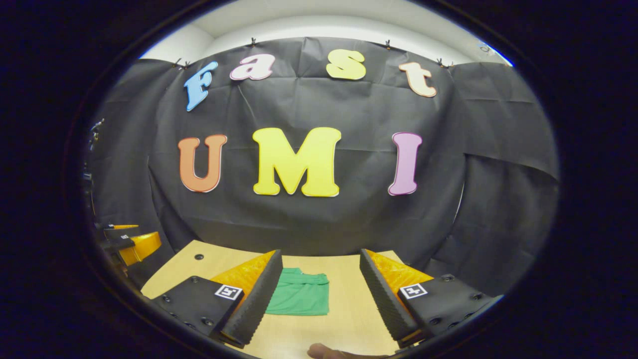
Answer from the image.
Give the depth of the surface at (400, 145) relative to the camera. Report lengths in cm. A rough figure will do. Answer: 61 centimeters
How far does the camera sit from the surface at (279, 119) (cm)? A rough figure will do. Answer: 61 centimeters
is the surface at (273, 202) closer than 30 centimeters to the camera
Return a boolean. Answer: False
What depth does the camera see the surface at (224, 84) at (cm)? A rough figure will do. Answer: 55 centimeters
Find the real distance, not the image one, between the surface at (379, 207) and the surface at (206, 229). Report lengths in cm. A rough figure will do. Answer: 85 centimeters
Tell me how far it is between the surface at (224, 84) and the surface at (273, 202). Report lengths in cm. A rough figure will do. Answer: 74 centimeters
